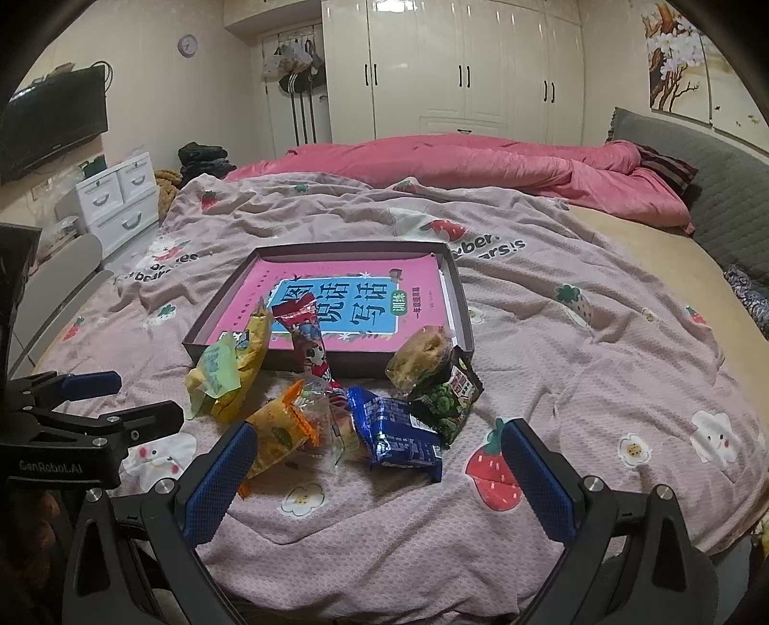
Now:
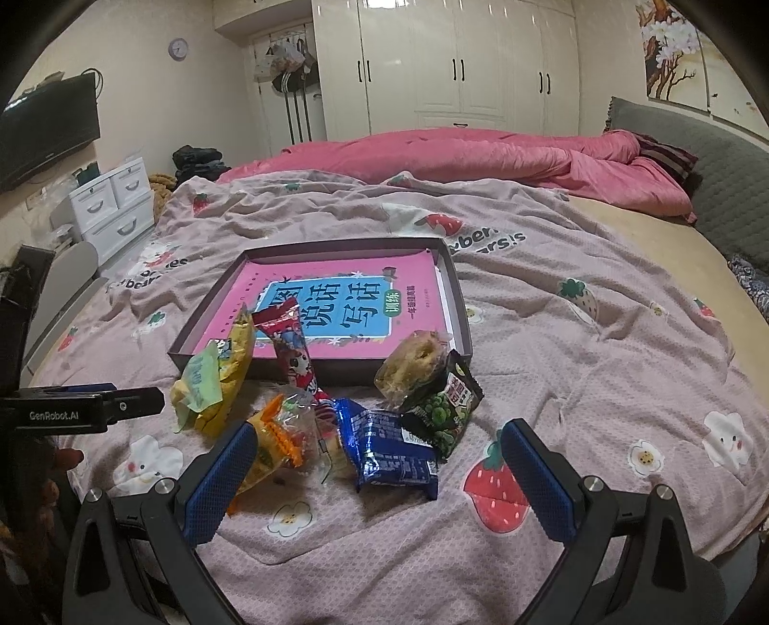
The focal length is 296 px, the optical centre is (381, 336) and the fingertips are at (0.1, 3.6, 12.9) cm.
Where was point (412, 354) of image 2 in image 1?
[420, 346]
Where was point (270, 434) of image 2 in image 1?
[291, 415]
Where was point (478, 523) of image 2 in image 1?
[479, 502]
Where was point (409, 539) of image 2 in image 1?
[416, 516]
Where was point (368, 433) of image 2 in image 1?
[380, 417]
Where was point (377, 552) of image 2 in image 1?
[386, 528]
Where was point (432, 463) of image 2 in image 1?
[437, 447]
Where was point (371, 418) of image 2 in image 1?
[383, 404]
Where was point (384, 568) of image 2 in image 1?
[393, 545]
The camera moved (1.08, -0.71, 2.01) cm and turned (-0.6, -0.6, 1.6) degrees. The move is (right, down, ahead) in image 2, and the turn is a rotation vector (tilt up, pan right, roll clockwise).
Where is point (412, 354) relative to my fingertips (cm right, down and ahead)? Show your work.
Match in image 1: (420, 346)
Lens distortion: small
Without the rotation = (420, 346) rotated by (0.6, 0.6, -1.6) degrees = (423, 342)
Disparity in y = 342 - 354 = -12 px
Pixels from centre = 342 - 336 = 6 px
Depth = (focal length * move down - pixels from centre * move ahead) / disparity = (296 * (-0.71) - 6 * 2.01) / (-12) = (-210.16 - 12.06) / (-12) = -222.22 / (-12) = 18.5 cm
Right of the camera = (x - centre x) * depth / focal length = (412 - 381) * 18.5 / 296 = 1.9 cm
Down from the camera = (y - centre y) * depth / focal length = (354 - 336) * 18.5 / 296 = 1.1 cm
Offset = (right, down, depth) - fingertips = (1.9, 1.1, 18.5) - (0.1, 3.6, 12.9) = (1.8, -2.5, 5.6) cm
Would the fingertips close on that exact spot? no
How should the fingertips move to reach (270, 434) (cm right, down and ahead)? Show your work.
Match in image 1: (291, 415)
Lens distortion: too large to triangulate
Depth by eye ≈ 15.7 cm
Right of the camera ≈ -6.4 cm
Down from the camera ≈ 5.7 cm
Offset = (right, down, depth) - fingertips = (-6.4, 5.7, 15.7) - (0.1, 3.6, 12.9) = (-6.5, 2.1, 2.8) cm
Would the fingertips close on that exact spot? no
